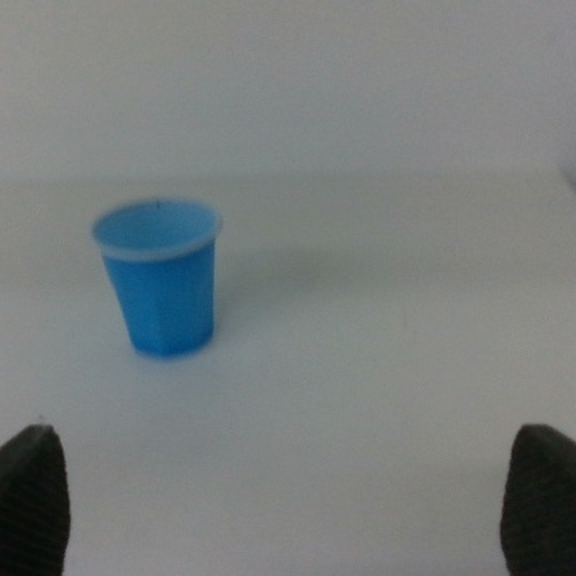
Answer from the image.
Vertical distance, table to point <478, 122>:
1.8 inches
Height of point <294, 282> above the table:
0.0 inches
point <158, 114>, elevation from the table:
2.4 inches
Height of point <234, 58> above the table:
4.1 inches
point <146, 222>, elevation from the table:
2.6 inches
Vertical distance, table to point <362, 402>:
0.0 inches
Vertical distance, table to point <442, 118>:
2.0 inches
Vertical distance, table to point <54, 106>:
2.8 inches
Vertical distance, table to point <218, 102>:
2.7 inches
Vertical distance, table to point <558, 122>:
1.7 inches
